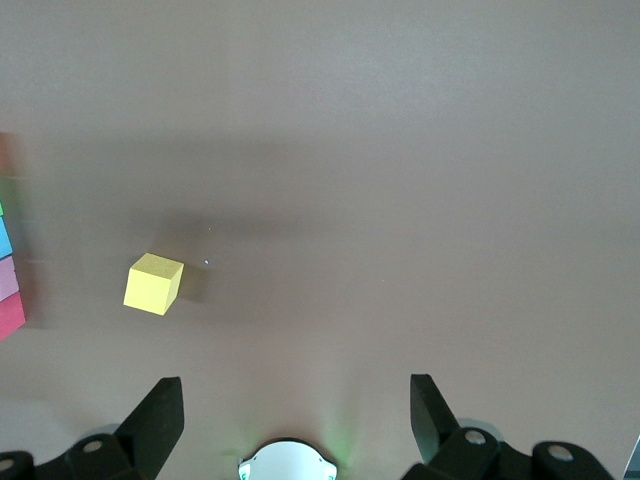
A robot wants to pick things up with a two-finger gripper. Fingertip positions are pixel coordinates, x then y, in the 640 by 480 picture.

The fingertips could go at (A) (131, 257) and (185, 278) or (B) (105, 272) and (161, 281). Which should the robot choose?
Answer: A

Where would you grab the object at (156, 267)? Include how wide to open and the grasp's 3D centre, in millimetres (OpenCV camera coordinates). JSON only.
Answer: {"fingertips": [[126, 278], [184, 288]], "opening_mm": 88, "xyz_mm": [-253, 63, 584]}

